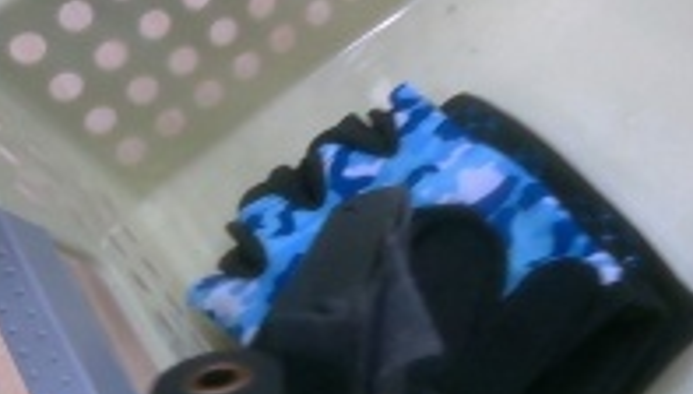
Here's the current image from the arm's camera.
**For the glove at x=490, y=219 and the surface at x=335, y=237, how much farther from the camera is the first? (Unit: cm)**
Close to 10.6 centimetres.

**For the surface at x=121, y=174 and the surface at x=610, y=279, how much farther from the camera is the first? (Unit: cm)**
Close to 8.9 centimetres.

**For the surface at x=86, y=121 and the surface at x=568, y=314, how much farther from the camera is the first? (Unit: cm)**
Close to 7.2 centimetres.

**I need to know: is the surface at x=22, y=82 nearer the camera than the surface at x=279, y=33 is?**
Yes

